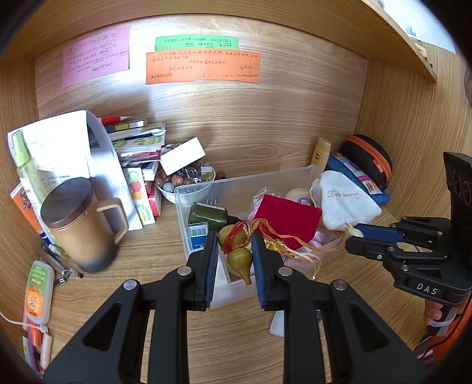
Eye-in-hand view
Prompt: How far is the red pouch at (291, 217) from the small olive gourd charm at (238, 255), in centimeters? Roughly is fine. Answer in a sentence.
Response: A string stretched from the red pouch at (291, 217) to the small olive gourd charm at (238, 255) would measure 12 centimeters.

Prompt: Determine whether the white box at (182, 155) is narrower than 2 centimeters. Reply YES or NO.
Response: NO

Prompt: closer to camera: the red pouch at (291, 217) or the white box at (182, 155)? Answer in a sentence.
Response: Looking at the red pouch at (291, 217) and the white box at (182, 155), the camera sits closer to the red pouch.

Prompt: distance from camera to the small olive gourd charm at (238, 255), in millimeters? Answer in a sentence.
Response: The small olive gourd charm at (238, 255) appears at a camera distance of 107 millimeters.

